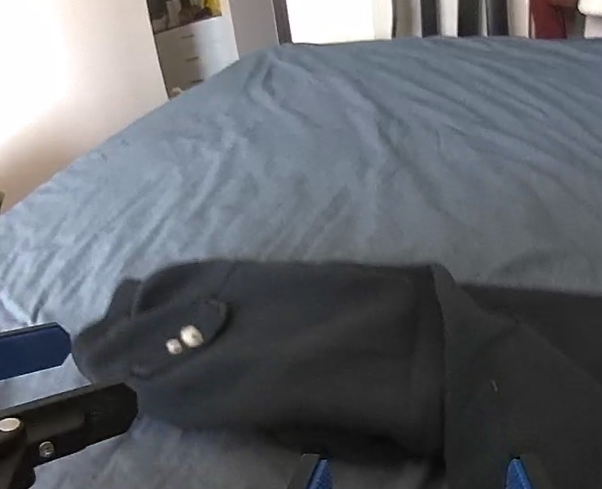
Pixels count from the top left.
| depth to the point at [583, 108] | 2 feet. |
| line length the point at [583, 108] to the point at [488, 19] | 3 feet. |
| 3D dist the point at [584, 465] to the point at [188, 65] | 14 feet. |
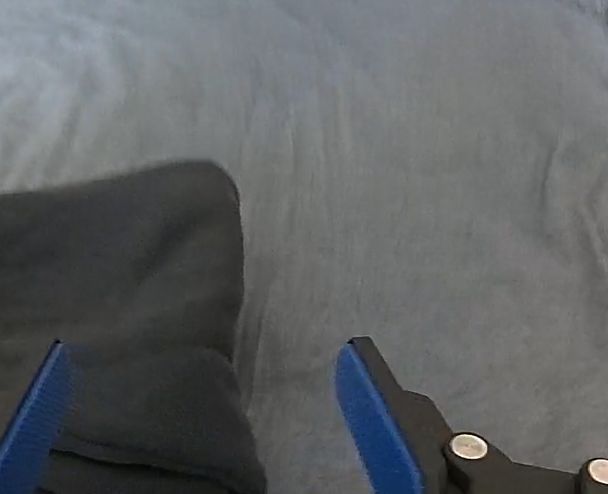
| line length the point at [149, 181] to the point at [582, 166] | 1 foot. |
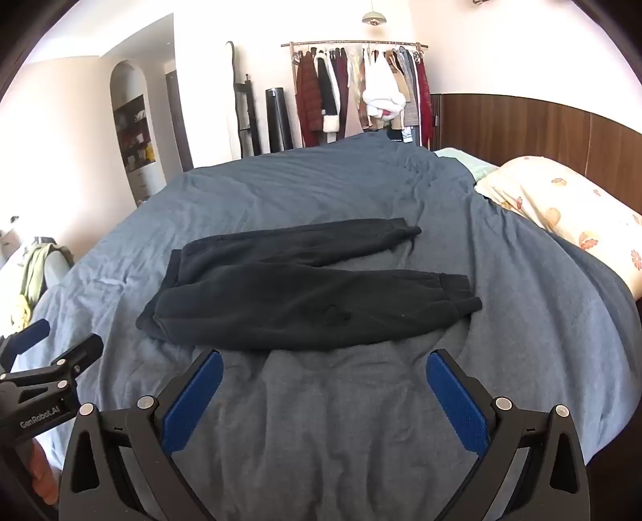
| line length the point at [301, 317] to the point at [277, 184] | 2 feet. |
